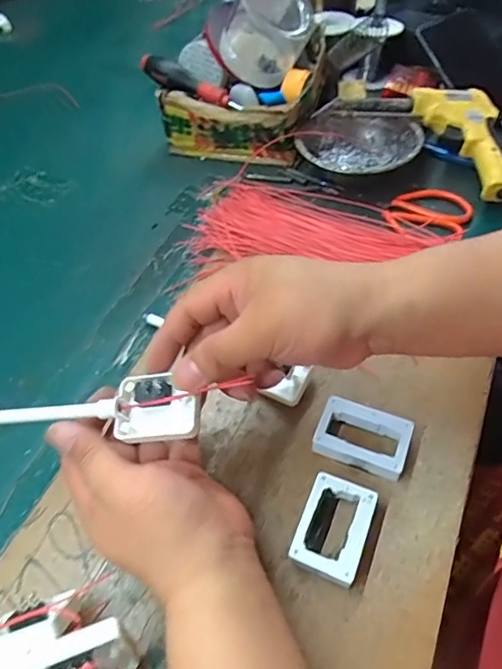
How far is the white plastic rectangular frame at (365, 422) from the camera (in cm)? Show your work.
Opposite edges: (318, 423), (408, 453)
Physical size parallel to the image plane ≈ 6.5 cm
Size in the image = √((408 − 318)² + (453 − 423)²) = 95 px
Focal length ≈ 490 px
Depth = focal length × physical size ÷ size in the image = 490 × 6.5 ÷ 95 = 33.5 cm
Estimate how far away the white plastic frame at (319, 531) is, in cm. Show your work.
Opposite edges: (352, 482), (318, 573)
Physical size parallel to the image plane ≈ 6.0 cm
Size in the image = √((352 − 318)² + (573 − 482)²) = 97 px
Depth = focal length × physical size ÷ size in the image = 490 × 6.0 ÷ 97 = 30.3 cm
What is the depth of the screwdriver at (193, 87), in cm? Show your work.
Opposite edges: (140, 61), (236, 108)
Physical size parallel to the image plane ≈ 11.9 cm
Size in the image = √((236 − 140)² + (108 − 61)²) = 107 px
Depth = focal length × physical size ÷ size in the image = 490 × 11.9 ÷ 107 = 54.5 cm
